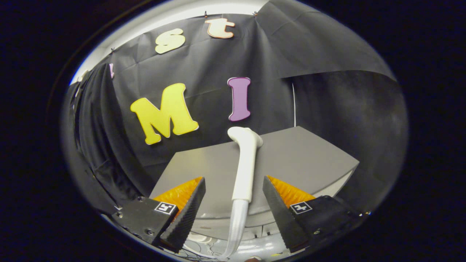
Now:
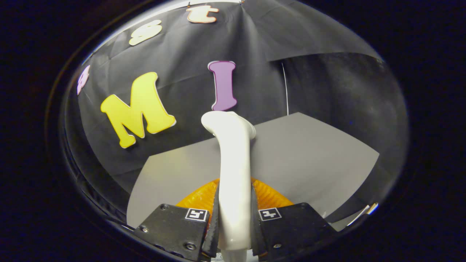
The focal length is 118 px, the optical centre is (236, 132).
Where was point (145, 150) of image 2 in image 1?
[167, 148]
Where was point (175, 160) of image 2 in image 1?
[199, 155]
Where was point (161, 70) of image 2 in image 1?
[188, 82]
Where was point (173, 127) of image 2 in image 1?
[195, 131]
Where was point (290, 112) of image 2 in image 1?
[297, 124]
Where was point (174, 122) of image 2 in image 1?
[197, 127]
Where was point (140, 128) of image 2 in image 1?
[166, 130]
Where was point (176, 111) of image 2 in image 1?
[199, 118]
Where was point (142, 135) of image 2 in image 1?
[167, 135]
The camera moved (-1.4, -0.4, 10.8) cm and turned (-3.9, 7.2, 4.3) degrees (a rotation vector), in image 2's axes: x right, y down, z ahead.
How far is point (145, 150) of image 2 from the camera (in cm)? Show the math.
Match in image 1: (167, 148)
Lens distortion: too large to triangulate
Depth ≈ 44.5 cm
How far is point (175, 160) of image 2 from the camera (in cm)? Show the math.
Match in image 1: (199, 155)
Lens distortion: too large to triangulate
Depth ≈ 25.7 cm
